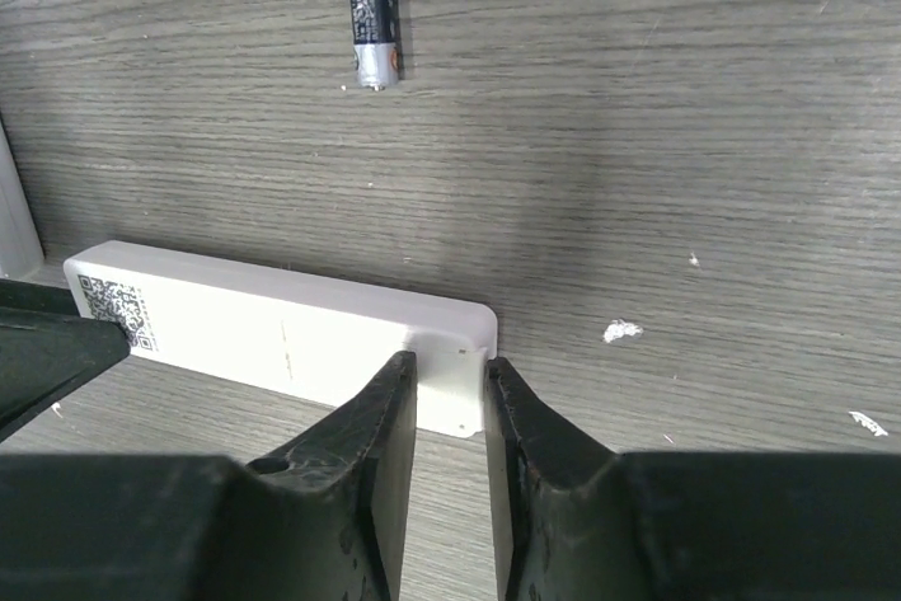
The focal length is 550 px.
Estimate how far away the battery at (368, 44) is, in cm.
12.8
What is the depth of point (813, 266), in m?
0.12
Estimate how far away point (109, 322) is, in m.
0.19
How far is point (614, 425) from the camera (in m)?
0.16
